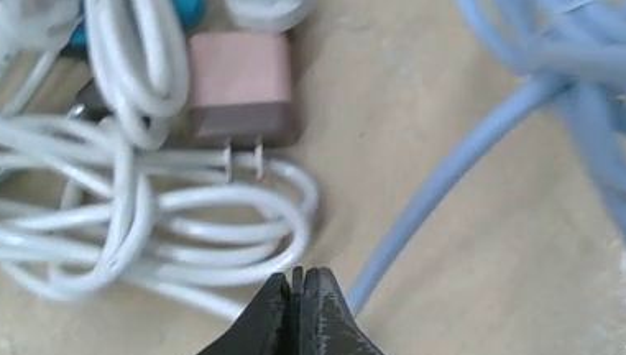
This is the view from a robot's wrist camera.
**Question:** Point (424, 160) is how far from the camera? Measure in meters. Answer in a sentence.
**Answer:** I'd estimate 0.299 meters.

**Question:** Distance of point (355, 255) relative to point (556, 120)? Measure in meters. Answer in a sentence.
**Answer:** My estimate is 0.104 meters.

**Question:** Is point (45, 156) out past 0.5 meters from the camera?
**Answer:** Nope

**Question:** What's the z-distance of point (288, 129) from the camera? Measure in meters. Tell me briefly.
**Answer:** About 0.284 meters from the camera.

